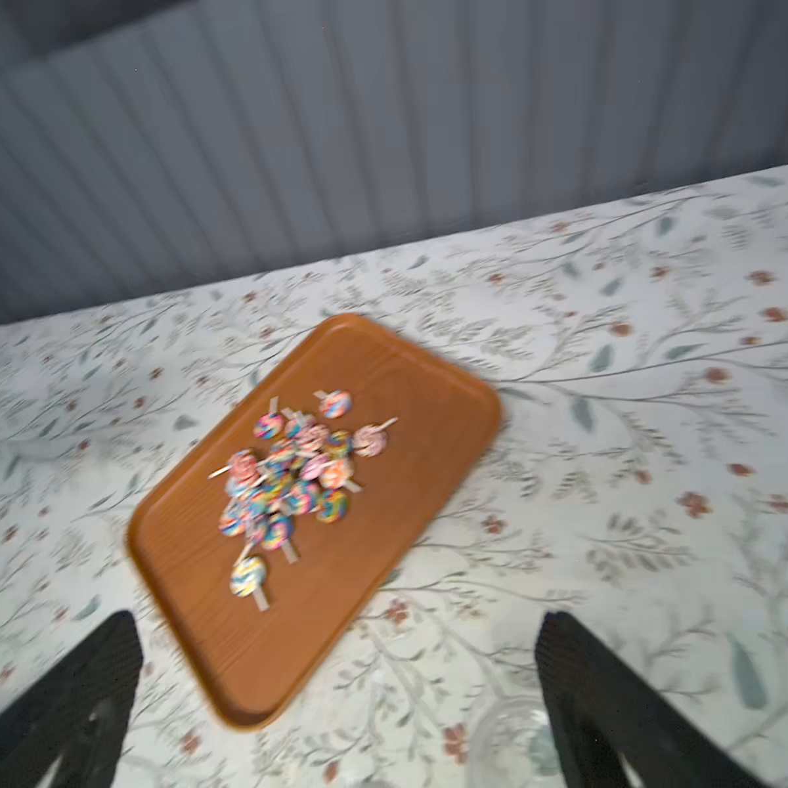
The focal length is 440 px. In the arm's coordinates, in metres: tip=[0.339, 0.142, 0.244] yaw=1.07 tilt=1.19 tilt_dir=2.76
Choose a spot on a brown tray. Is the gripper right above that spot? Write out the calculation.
Brown tray: at (253, 652)
Where the gripper would land: (457, 736)
Gap right in the image ≈ -0.138 m
Gap up in the image ≈ 0.046 m
Image right, in the arm's axes = (cos(yaw), sin(yaw)) = (cos(1.07), sin(1.07)) = (0.480, 0.877)
Image up, in the arm's axes = (-sin(yaw), cos(yaw)) = (-0.877, 0.480)
Move = gap right × image right + gap up × image up = -0.138 × (0.480, 0.877) + 0.046 × (-0.877, 0.480) = (-0.107, -0.099) m
Goal = tip + move = (0.339, 0.142) + (-0.107, -0.099) = (0.232, 0.043) m
Length of the move = √((-0.107)² + (-0.099)²) = 0.146 m
Lined up (within 0.02 m)? 0.146 ≥ 0.02, so no
